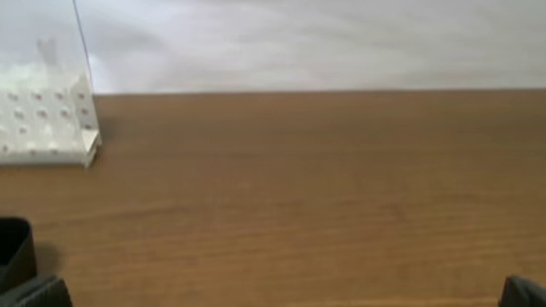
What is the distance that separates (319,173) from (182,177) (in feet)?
0.464

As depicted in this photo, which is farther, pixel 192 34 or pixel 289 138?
pixel 192 34

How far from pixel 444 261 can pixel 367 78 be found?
358 millimetres

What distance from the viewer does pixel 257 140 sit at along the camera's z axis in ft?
1.695

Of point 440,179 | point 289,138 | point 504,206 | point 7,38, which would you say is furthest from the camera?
point 7,38

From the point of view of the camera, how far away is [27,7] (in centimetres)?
56.6

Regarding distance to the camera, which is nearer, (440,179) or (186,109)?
(440,179)

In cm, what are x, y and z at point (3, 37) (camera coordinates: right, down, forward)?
(-35.0, -15.1, 58.2)

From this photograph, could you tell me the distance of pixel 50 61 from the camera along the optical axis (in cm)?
59.4

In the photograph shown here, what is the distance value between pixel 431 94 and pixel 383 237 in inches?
13.35

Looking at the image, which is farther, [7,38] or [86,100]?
[7,38]

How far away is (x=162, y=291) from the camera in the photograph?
320 millimetres

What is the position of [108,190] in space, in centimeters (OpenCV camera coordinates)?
(-16.0, 3.6, 43.0)

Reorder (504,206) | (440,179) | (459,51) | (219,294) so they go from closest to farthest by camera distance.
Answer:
1. (219,294)
2. (504,206)
3. (440,179)
4. (459,51)

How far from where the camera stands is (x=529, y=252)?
356 millimetres

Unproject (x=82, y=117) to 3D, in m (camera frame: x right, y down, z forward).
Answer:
(-0.198, -0.037, 0.463)

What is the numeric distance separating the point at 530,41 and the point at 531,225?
36.0cm

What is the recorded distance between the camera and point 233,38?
1.981 ft

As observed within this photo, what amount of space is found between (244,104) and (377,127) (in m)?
0.182

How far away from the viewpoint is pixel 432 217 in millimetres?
396

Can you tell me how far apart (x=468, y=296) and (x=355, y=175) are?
0.172 m

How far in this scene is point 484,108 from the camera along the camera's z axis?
60.0cm

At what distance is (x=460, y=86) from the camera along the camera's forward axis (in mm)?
661
